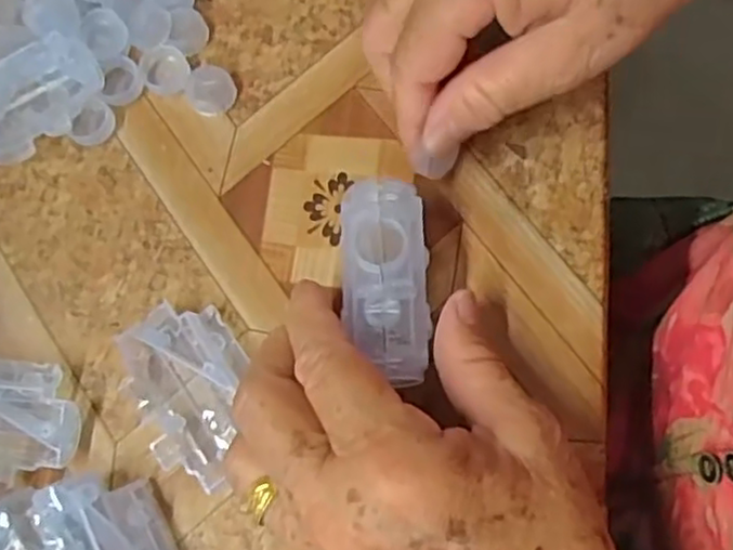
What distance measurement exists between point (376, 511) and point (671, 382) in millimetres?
175

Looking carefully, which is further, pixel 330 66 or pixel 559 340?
pixel 330 66

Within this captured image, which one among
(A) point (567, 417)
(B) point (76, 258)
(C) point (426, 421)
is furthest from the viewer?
(B) point (76, 258)

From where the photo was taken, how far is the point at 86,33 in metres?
0.321

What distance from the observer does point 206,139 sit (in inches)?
12.42

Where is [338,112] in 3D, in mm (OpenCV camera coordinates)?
(-12, -68, 314)

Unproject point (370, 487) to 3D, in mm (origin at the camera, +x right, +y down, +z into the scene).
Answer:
(1, 56, 198)

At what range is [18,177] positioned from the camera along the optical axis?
12.57 inches

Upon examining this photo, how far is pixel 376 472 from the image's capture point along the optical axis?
0.199m

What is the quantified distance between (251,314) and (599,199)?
141 mm

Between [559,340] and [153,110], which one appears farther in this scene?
[153,110]

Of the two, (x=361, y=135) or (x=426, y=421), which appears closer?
(x=426, y=421)

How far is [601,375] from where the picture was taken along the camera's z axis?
0.890ft

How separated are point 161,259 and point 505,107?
14.6cm

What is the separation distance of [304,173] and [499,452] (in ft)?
0.467

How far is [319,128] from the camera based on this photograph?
1.022ft

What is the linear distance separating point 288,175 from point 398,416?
0.133m

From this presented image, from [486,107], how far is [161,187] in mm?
138

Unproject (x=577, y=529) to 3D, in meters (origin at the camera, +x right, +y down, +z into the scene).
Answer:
(0.059, 0.071, 0.207)

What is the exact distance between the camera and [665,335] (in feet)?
1.076

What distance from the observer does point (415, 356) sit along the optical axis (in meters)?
0.253

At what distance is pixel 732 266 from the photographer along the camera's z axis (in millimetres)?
296

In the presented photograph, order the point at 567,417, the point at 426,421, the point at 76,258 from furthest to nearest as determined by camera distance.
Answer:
the point at 76,258, the point at 567,417, the point at 426,421
